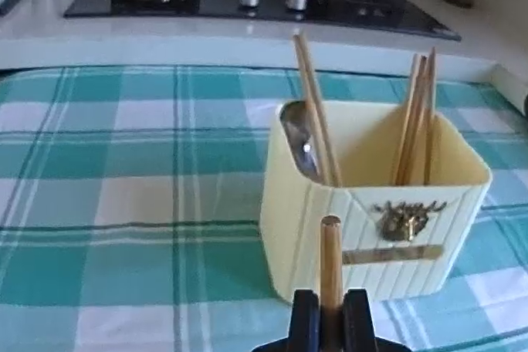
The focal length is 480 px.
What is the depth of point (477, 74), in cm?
85.0
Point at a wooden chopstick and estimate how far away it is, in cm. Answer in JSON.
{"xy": [331, 231], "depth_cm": 14.5}
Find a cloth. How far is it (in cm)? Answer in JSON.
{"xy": [79, 276], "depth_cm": 35.7}
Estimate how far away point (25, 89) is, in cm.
58.0
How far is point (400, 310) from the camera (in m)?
0.398
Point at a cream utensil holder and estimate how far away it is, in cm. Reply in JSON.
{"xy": [404, 238], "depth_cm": 35.3}
